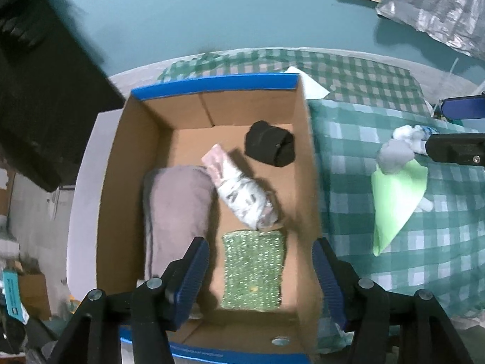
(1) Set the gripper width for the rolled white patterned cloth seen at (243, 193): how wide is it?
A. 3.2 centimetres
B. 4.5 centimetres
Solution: B
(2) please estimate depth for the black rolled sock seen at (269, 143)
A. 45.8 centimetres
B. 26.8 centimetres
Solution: B
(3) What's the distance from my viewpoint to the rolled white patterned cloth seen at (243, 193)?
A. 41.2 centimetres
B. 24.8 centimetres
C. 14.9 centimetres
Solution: B
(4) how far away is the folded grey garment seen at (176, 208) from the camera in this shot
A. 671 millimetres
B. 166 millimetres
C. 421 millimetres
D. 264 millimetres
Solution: D
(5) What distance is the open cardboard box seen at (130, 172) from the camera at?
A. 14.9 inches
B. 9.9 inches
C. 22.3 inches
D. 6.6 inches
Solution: B
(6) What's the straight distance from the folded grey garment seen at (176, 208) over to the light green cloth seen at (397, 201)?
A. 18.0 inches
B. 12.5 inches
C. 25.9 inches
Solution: B
